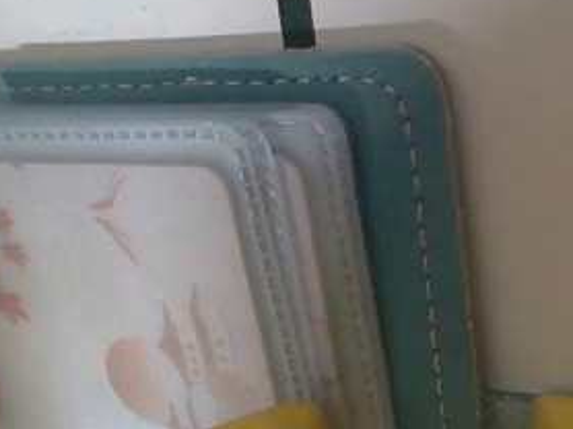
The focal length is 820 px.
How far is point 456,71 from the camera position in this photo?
0.259 ft

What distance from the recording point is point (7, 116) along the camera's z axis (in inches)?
4.10

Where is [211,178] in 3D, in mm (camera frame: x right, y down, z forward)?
(-8, -4, 90)

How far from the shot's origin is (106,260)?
0.335 feet

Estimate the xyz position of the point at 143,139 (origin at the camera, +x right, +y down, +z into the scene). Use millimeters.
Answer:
(-16, -8, 93)

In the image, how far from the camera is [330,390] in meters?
0.097

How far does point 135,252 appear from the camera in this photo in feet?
0.326

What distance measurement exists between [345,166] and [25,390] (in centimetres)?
6.2

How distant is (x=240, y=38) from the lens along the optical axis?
0.090 metres

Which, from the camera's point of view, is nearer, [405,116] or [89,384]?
[405,116]

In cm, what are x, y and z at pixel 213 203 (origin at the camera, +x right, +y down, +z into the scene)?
(-0.8, -0.1, 9.1)

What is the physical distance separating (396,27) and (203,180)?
1.06 inches

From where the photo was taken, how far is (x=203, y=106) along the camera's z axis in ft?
0.304

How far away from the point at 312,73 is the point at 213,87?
0.013 metres

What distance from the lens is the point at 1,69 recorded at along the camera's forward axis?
110 millimetres

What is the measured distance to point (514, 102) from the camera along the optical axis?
7.7 cm

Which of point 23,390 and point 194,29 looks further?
point 23,390

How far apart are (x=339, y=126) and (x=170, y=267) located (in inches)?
1.08

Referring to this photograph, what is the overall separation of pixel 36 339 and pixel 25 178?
0.93 inches
